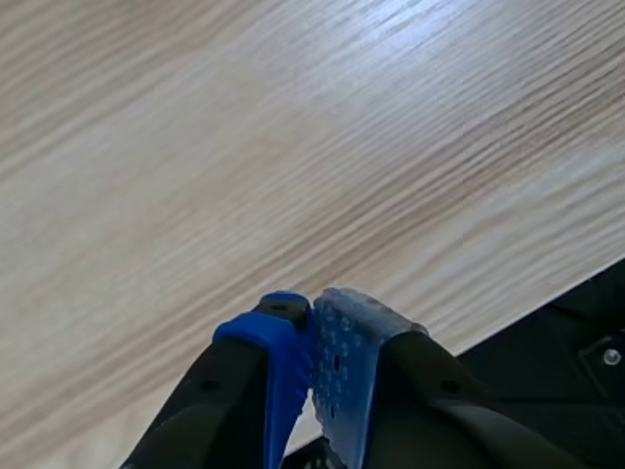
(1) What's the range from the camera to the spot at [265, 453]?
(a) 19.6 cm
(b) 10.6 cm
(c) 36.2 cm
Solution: b
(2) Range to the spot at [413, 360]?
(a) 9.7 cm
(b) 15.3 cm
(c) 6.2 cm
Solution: a
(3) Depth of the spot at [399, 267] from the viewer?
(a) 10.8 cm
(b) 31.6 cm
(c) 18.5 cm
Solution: c
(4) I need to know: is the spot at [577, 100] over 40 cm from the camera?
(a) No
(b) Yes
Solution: a
